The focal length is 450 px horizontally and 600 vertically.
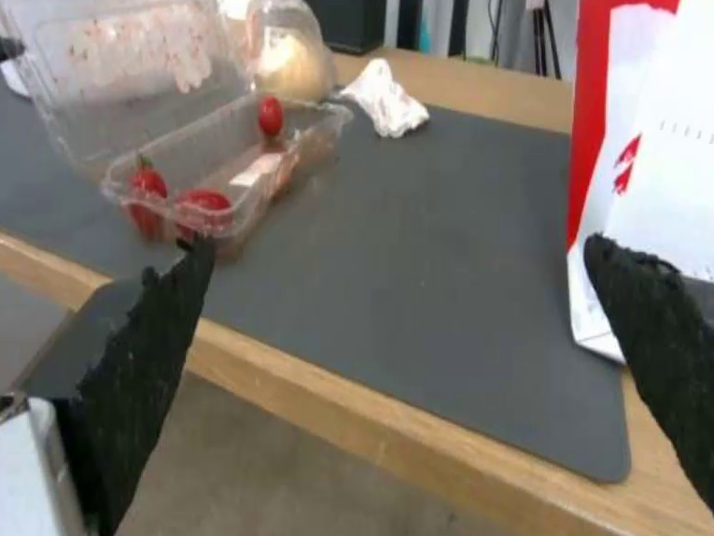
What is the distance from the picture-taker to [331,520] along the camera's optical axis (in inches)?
42.46

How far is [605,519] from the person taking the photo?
19.0cm

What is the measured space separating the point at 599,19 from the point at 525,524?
198 mm

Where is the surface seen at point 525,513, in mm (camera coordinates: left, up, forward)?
(-75, -82, 202)

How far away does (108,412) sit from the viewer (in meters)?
0.076

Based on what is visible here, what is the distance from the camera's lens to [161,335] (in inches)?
3.71

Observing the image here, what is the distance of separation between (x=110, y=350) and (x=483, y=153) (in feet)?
1.413

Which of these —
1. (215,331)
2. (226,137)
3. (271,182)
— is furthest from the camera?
(226,137)

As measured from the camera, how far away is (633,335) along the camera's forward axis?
104 mm

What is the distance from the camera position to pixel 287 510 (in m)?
1.092

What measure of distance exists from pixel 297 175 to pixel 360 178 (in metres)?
0.058

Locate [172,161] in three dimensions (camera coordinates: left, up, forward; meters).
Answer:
(0.134, 0.058, 0.328)

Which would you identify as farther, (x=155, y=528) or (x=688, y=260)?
(x=155, y=528)

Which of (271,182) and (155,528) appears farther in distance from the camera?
(155,528)

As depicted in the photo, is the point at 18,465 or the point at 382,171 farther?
the point at 382,171

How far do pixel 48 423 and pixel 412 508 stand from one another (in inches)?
44.52

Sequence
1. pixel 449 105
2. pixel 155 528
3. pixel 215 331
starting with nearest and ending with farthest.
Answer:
pixel 215 331 → pixel 449 105 → pixel 155 528

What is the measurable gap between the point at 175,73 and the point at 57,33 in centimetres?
8.5

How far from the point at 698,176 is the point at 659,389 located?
14.3 centimetres

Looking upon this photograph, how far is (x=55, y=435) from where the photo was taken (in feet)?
0.222

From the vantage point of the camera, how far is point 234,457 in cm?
118.0

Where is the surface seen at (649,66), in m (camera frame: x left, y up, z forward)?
(-0.136, 0.070, 0.204)

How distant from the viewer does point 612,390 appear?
0.770 feet
